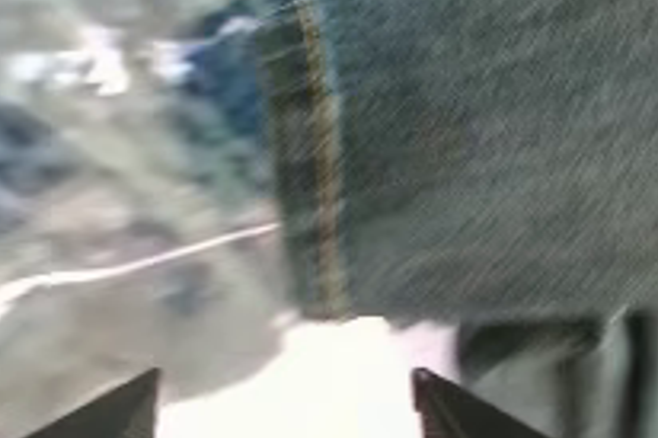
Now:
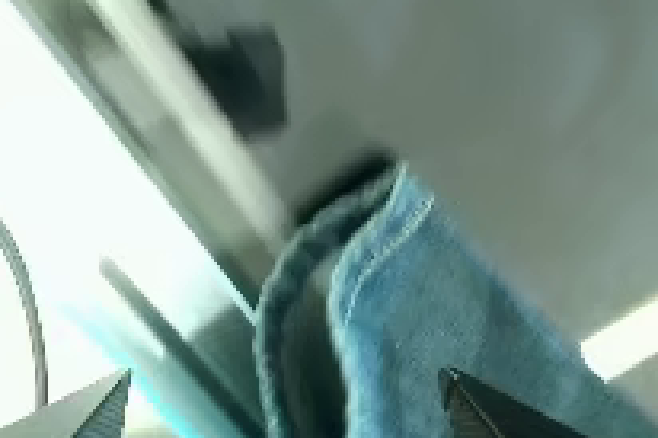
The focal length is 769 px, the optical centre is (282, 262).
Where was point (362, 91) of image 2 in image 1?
out of view
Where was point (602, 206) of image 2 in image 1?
out of view
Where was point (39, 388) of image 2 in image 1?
out of view
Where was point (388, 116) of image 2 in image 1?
out of view
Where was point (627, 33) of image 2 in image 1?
out of view
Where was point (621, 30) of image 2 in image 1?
out of view
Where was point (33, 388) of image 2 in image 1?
out of view
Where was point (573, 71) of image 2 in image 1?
out of view
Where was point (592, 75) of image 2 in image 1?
out of view
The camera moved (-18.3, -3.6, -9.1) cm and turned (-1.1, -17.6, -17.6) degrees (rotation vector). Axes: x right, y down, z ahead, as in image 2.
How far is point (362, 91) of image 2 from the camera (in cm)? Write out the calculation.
Match in image 1: out of view, so can't triangulate
Depth by eye ~ 25.0 cm
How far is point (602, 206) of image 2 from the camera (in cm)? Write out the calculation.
Match in image 1: out of view, so can't triangulate
Depth by eye ~ 28.7 cm
